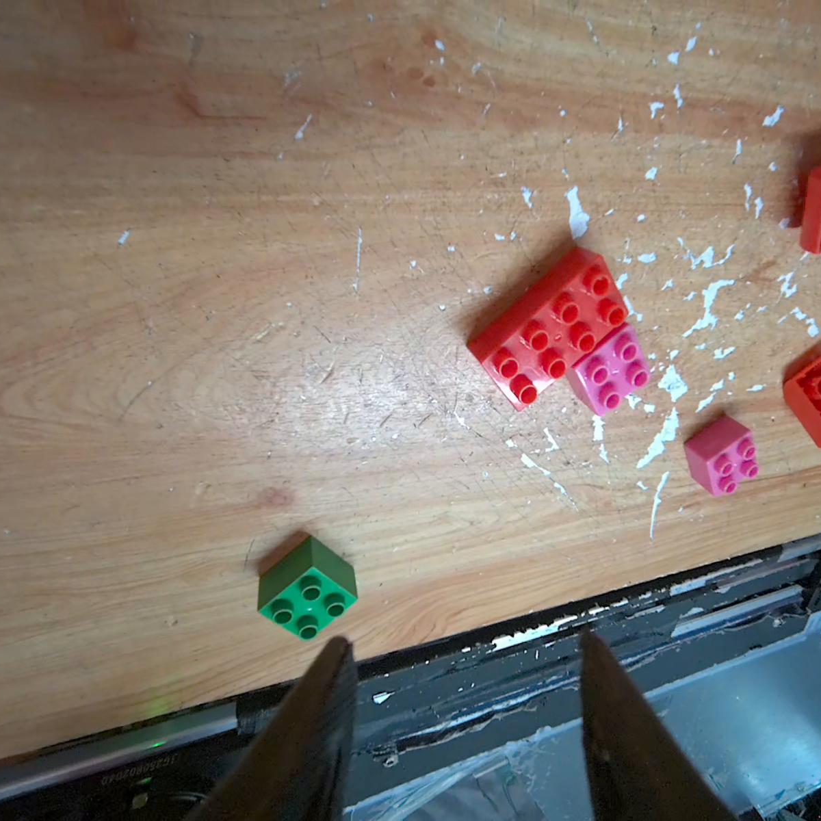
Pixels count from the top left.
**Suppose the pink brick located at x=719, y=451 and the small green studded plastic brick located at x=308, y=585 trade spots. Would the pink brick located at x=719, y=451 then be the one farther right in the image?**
no

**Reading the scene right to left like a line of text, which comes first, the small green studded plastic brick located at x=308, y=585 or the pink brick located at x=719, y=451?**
the pink brick

